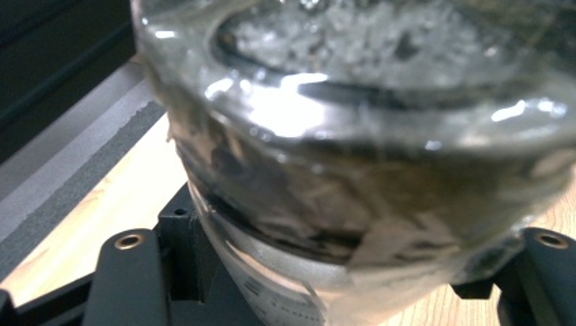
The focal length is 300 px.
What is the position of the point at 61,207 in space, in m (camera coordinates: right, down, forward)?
(-0.924, 0.179, 1.193)

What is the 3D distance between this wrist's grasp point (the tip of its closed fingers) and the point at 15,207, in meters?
1.631

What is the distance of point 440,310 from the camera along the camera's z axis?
0.220 m

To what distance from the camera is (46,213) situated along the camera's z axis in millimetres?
1186

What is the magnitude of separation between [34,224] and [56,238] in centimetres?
117.5

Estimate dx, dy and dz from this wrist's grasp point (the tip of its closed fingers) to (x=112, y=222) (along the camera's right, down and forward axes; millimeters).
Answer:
(-191, 53, 188)

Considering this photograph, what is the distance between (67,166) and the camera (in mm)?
1319

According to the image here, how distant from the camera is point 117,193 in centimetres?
32.6

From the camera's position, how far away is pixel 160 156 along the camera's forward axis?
1.159 ft

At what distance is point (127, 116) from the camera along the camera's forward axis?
1.488 metres

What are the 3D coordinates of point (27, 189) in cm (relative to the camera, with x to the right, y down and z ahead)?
(-114.3, 11.5, 128.3)

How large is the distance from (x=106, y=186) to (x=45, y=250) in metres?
0.082

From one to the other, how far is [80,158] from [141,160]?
1.252m

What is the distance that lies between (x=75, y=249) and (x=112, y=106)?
4.979 ft

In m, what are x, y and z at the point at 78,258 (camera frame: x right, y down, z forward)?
(-0.201, 0.091, 0.280)

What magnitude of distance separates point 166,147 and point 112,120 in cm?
135.8

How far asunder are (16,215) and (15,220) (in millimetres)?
29

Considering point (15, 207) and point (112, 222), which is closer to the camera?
point (112, 222)

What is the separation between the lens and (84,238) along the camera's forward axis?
0.963 feet

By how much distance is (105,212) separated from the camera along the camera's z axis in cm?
31.1

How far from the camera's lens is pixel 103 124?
1475mm
